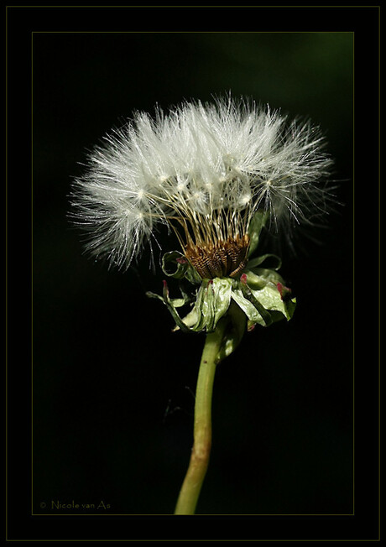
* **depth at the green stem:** 5 inches
